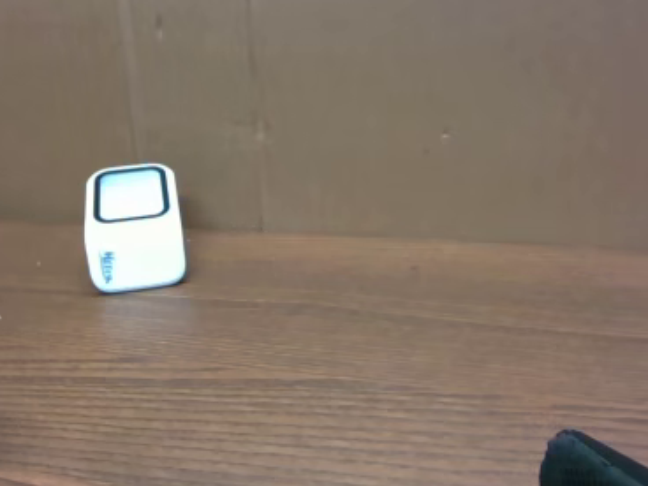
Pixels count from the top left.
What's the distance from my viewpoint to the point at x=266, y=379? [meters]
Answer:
0.409
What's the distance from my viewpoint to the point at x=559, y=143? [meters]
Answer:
0.569
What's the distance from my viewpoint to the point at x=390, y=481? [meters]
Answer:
0.326
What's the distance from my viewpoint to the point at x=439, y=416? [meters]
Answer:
0.376
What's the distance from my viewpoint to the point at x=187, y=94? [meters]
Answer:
0.607
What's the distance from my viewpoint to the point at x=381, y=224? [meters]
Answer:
0.633
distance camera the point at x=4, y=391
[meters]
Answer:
0.393
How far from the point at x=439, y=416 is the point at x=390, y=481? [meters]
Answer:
0.066
